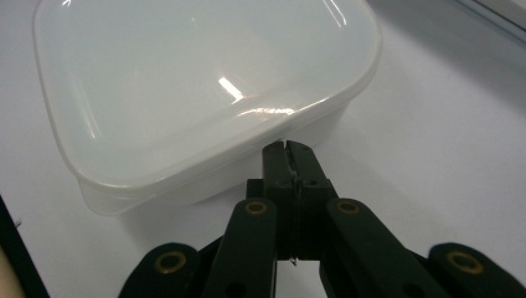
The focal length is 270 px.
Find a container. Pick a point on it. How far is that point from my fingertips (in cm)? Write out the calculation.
Where the fingertips would meet: pixel (283, 164), depth ≈ 11.2 cm
Container: pixel (199, 93), depth ≈ 16.3 cm
Forward = object depth - fingertip depth = 16.3 - 11.2 = 5.1 cm
Right of the fingertips ≈ -4.7 cm
Down from the fingertips ≈ -4.0 cm
Straight-line distance = √(forward² + right² + down²) = √(5.1² + (-4.7)² + (-4.0)²) = 8.0 cm
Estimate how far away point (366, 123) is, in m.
0.156
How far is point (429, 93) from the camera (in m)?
0.160
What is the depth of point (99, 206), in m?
0.149
